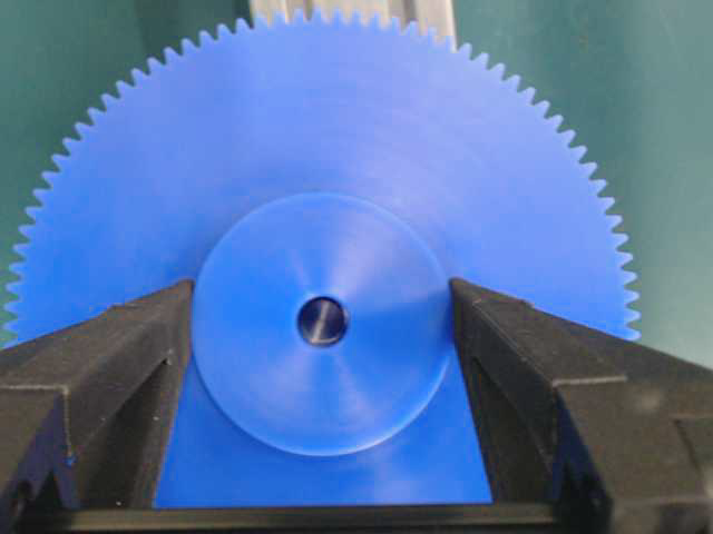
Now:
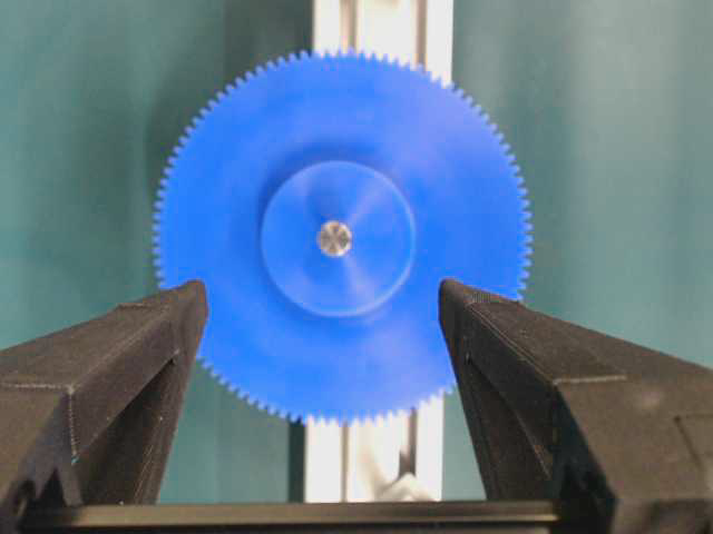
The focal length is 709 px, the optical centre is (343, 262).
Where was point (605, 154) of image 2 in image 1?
[683, 63]
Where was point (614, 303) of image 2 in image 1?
[703, 262]
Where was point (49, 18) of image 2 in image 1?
out of view
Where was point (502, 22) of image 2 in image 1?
out of view
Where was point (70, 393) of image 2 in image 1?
on the gripper
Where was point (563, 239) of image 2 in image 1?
[630, 191]
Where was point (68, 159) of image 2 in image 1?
out of view
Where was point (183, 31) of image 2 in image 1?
out of view
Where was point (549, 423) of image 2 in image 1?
on the gripper
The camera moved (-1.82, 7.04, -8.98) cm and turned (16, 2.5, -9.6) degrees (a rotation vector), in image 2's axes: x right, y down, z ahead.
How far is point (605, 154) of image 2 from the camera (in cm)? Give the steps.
Match in image 1: (683, 63)
Lens distortion: small
Without the rotation = (683, 63) rotated by (-16, -2.5, 9.6) degrees = (648, 321)
Shift in y = 321 − 154 = 167 px
Pixels from centre = 321 − 262 = 59 px
Depth = (focal length × move down − pixels from centre × move ahead) / shift = (709 × 7.04 − 59 × (-8.98)) / 167 = (4991.36 − (-529.82)) / 167 = 5521.18 / 167 = 33.1 cm
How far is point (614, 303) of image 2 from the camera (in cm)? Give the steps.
Match in image 1: (703, 262)
Lens distortion: small
Without the rotation = (703, 262) rotated by (-16, -2.5, 9.6) degrees = (660, 523)
Shift in y = 523 − 303 = 220 px
Pixels from centre = 523 − 262 = 261 px
Depth = (focal length × move down − pixels from centre × move ahead) / shift = (709 × 7.04 − 261 × (-8.98)) / 220 = (4991.36 − (-2343.78)) / 220 = 7335.14 / 220 = 33.3 cm
